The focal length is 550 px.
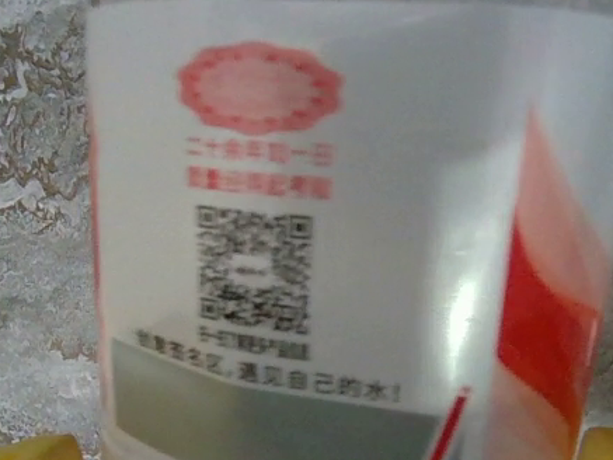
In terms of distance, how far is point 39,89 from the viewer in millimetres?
138

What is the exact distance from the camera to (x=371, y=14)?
7.1 cm

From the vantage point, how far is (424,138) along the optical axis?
0.234 feet

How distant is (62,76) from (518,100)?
10.9 cm

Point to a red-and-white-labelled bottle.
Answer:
(366, 265)

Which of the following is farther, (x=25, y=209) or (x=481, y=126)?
(x=25, y=209)

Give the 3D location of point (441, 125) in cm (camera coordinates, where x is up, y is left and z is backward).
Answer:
(1.4, -1.8, -7.1)

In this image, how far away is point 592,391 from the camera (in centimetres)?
9.9

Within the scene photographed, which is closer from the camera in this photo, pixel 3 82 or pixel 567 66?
pixel 567 66

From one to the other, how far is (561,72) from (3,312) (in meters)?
0.157

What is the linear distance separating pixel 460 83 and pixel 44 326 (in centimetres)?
13.4

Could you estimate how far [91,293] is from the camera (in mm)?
146

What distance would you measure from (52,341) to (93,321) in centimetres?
1.8

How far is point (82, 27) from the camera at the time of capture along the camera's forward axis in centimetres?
12.9

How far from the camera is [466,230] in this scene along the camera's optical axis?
72 mm

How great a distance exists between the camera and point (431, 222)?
0.072 meters

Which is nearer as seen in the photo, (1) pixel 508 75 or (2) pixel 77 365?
(1) pixel 508 75

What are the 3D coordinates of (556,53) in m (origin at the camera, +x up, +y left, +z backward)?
(0.024, -0.033, -0.073)
